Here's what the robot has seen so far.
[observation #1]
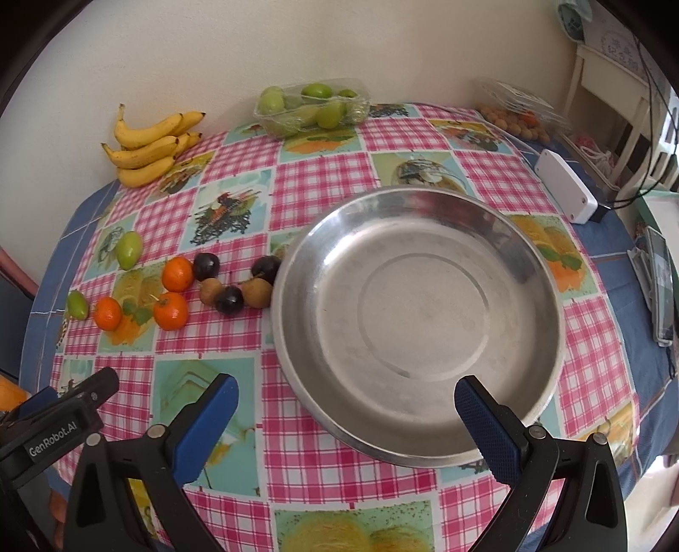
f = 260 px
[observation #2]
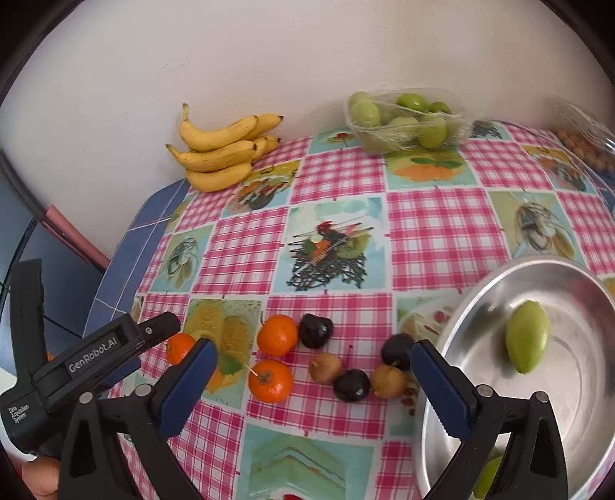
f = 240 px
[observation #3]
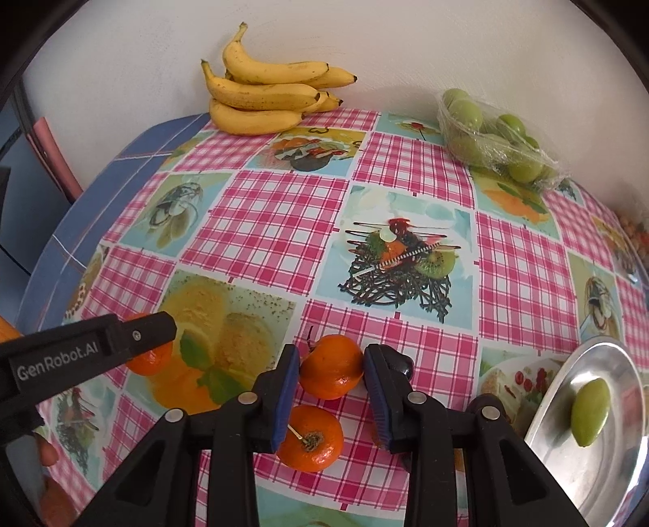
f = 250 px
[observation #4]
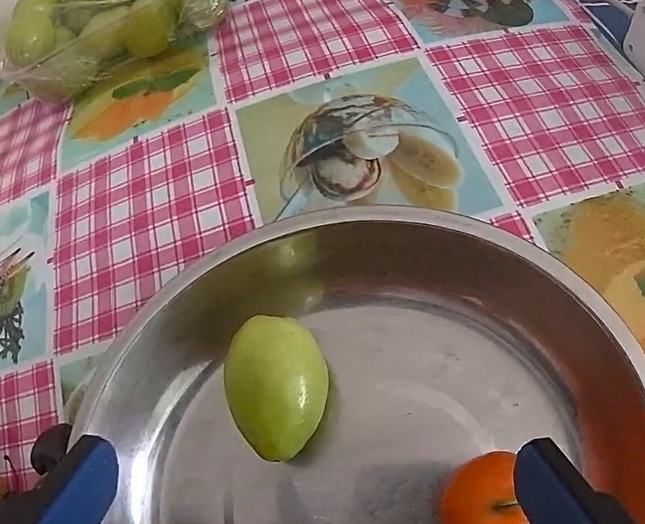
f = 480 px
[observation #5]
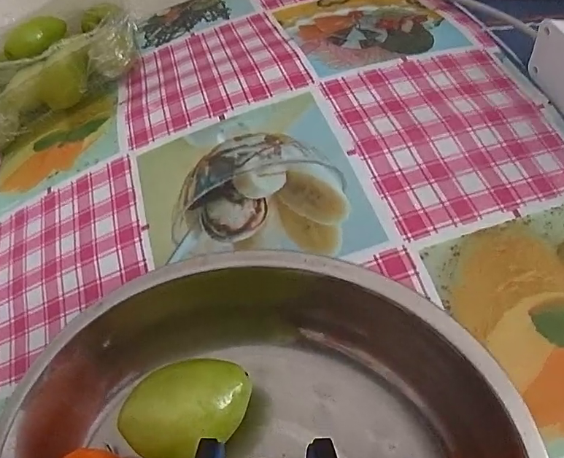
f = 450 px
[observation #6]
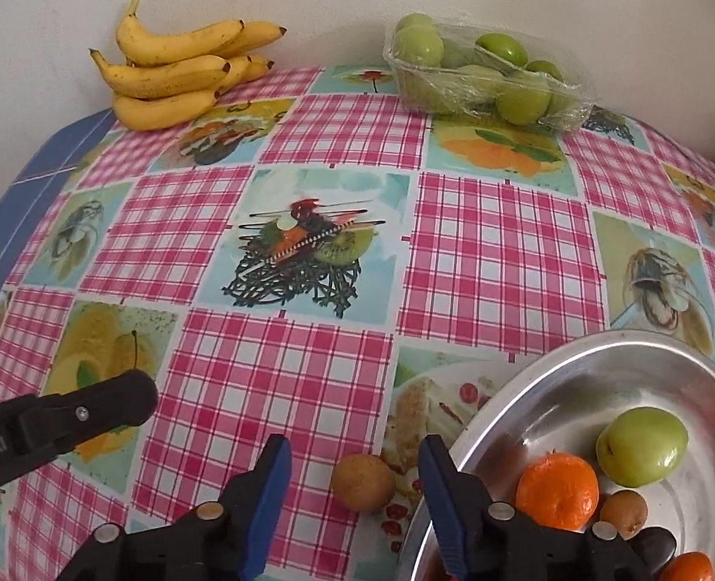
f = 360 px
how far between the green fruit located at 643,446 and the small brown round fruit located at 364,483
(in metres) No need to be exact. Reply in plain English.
Roughly 0.13m.
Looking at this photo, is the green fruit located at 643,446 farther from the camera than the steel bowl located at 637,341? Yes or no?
no
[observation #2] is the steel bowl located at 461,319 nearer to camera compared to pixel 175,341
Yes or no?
yes
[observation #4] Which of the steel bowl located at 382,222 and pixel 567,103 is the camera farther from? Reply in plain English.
Probably pixel 567,103.
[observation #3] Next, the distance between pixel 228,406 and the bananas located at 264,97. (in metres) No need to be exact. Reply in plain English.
Best guess: 0.34m.
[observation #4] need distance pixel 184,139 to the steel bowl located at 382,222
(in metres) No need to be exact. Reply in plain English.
Somewhere around 0.15m.
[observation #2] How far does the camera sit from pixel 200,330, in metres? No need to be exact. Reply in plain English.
That's 0.25m.
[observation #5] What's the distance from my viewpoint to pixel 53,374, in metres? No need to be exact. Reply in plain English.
0.17m.
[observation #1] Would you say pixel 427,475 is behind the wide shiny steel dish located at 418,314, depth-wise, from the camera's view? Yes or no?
no
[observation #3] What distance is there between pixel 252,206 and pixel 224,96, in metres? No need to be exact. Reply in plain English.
It comes to 0.22m.
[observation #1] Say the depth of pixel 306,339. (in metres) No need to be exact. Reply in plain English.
It's about 0.19m away.
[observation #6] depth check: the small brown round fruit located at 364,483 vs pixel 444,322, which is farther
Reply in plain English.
That would be pixel 444,322.
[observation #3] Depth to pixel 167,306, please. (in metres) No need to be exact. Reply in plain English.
0.17m from the camera.
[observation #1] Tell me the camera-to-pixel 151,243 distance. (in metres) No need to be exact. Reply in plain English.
Approximately 0.28m.
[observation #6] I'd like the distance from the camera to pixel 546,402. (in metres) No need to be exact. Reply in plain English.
Close to 0.14m.
